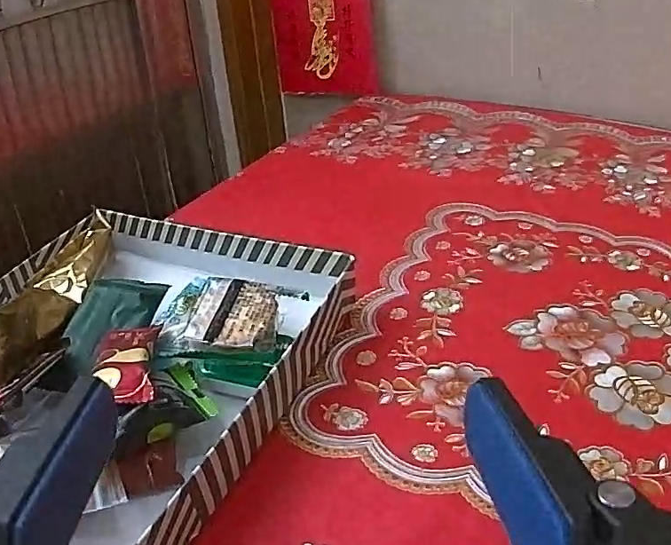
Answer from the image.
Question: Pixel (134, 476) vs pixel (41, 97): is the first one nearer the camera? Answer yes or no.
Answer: yes

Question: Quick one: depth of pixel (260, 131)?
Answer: 847 mm

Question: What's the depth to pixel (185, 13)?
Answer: 694 mm

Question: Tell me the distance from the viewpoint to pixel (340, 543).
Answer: 214 mm

